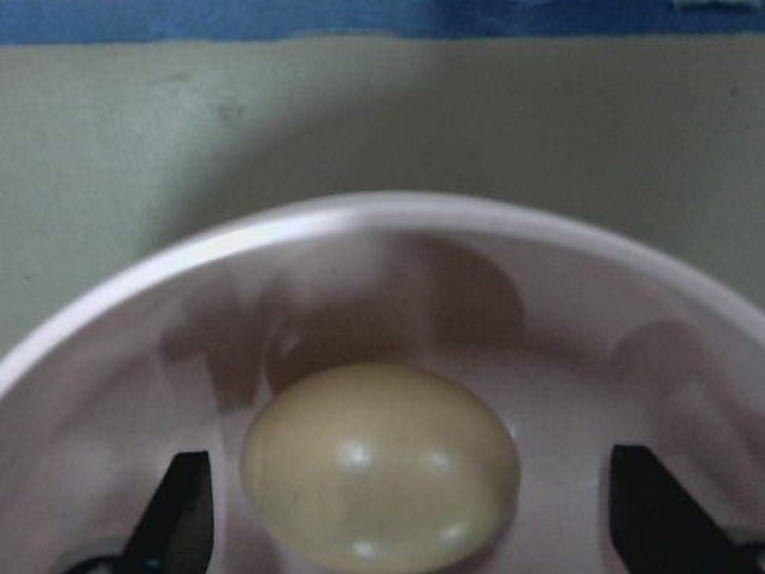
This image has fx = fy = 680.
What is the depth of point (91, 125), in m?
0.149
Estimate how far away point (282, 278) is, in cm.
14.9
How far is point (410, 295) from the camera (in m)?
0.154
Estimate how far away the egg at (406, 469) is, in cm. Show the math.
Physical size ≈ 5.7 cm
Edges: (241, 469), (519, 469)
Apparent size = 519 - 241 = 278 px
Depth = focal length · physical size / apparent size = 680 · 5.7 / 278 = 13.9 cm
